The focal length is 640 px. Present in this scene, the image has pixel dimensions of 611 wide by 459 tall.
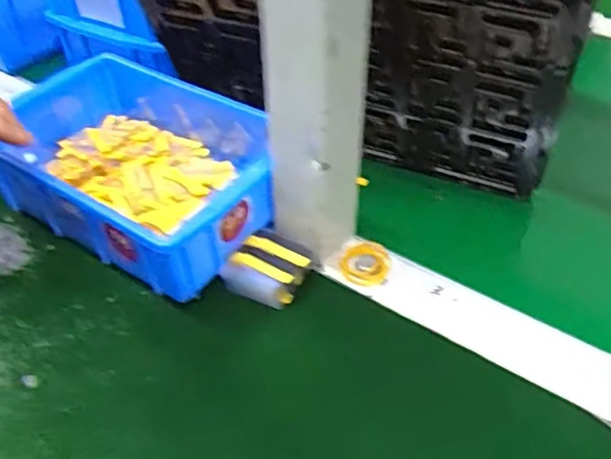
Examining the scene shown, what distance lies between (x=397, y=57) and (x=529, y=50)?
0.085m

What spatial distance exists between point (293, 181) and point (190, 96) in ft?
0.437

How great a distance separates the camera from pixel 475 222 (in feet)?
1.651

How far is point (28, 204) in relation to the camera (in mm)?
453

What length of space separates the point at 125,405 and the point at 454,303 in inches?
8.11

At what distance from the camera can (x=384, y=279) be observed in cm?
41.8

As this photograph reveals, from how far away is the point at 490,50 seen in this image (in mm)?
366

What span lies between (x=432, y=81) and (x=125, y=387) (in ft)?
0.860

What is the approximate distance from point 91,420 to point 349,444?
139 mm

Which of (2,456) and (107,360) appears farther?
(107,360)

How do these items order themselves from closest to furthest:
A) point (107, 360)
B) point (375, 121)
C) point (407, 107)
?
point (107, 360), point (407, 107), point (375, 121)

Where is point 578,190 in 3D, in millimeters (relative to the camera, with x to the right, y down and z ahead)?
(212, -30, 488)

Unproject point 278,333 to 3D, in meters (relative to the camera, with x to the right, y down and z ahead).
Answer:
(-0.016, 0.063, 0.388)

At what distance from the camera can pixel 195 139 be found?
0.506m

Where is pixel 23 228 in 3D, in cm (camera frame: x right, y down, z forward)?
(-20.1, -0.1, 46.1)

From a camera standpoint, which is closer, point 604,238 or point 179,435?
point 179,435

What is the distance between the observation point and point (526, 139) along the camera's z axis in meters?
0.430

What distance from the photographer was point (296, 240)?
0.417 m

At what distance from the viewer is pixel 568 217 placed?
0.499 m

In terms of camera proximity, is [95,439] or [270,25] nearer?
[95,439]

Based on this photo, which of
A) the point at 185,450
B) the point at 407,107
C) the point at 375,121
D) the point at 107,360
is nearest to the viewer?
the point at 185,450

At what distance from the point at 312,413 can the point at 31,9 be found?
45.4 centimetres

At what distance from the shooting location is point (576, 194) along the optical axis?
1.596 feet
